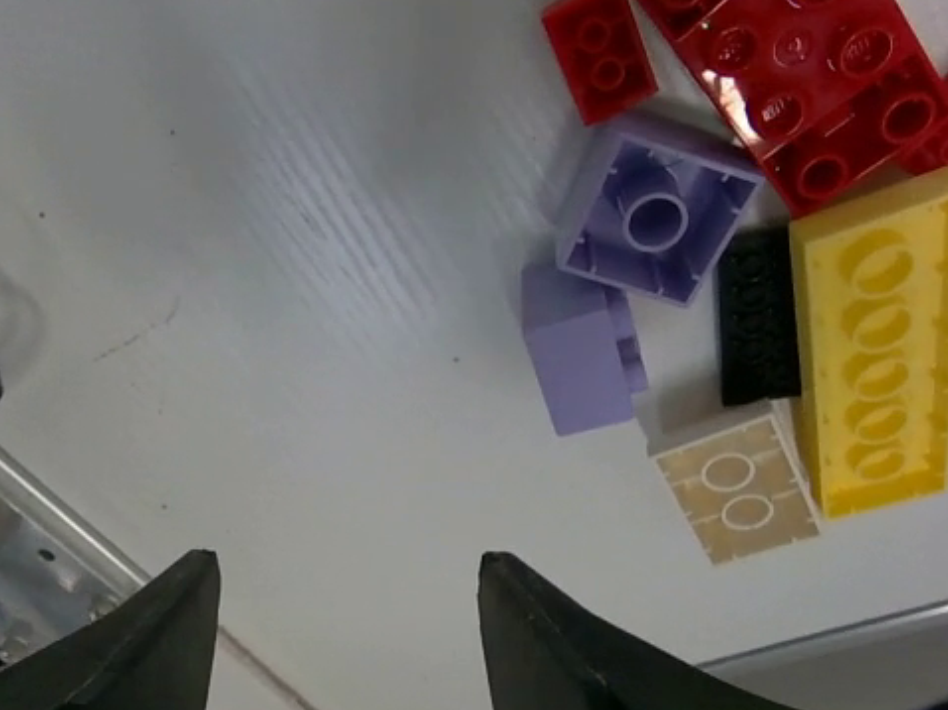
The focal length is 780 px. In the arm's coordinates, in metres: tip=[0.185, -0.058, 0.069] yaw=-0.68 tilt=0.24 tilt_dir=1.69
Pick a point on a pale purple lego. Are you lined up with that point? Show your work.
Pale purple lego: pixel (659, 193)
Where the gripper would land: (402, 335)
Error right in the picture ≈ 0.054 m
Error up in the picture ≈ 0.053 m
Picture right, in the arm's axes = (cos(yaw), sin(yaw)) = (cos(-0.68), sin(-0.68)) = (0.778, -0.629)
Picture up, in the arm's axes = (-sin(yaw), cos(yaw)) = (0.629, 0.778)
Move = error right × picture right + error up × picture up = 0.054 × (0.778, -0.629) + 0.053 × (0.629, 0.778) = (0.075, 0.007) m
Target = tip + move = (0.185, -0.058) + (0.075, 0.007) = (0.260, -0.051) m
Length of the move = √(0.075² + 0.007²) = 0.075 m
Lined up (within 0.02 m)? 0.075 ≥ 0.02, so no
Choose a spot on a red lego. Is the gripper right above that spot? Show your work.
Red lego: pixel (590, 24)
Where the gripper would land: (402, 335)
Error right in the picture ≈ 0.035 m
Error up in the picture ≈ 0.081 m
Picture right, in the arm's axes = (cos(yaw), sin(yaw)) = (cos(-0.68), sin(-0.68)) = (0.778, -0.629)
Picture up, in the arm's axes = (-sin(yaw), cos(yaw)) = (0.629, 0.778)
Move = error right × picture right + error up × picture up = 0.035 × (0.778, -0.629) + 0.081 × (0.629, 0.778) = (0.078, 0.041) m
Target = tip + move = (0.185, -0.058) + (0.078, 0.041) = (0.263, -0.017) m
Length of the move = √(0.078² + 0.041²) = 0.088 m
Lined up (within 0.02 m)? 0.088 ≥ 0.02, so no
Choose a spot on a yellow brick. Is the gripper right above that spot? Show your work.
Yellow brick: pixel (885, 256)
Where the gripper would land: (402, 335)
Error right in the picture ≈ 0.102 m
Error up in the picture ≈ 0.043 m
Picture right, in the arm's axes = (cos(yaw), sin(yaw)) = (cos(-0.68), sin(-0.68)) = (0.778, -0.629)
Picture up, in the arm's axes = (-sin(yaw), cos(yaw)) = (0.629, 0.778)
Move = error right × picture right + error up × picture up = 0.102 × (0.778, -0.629) + 0.043 × (0.629, 0.778) = (0.106, -0.031) m
Target = tip + move = (0.185, -0.058) + (0.106, -0.031) = (0.291, -0.089) m
Length of the move = √(0.106² + (-0.031)²) = 0.110 m
Lined up (within 0.02 m)? 0.110 ≥ 0.02, so no
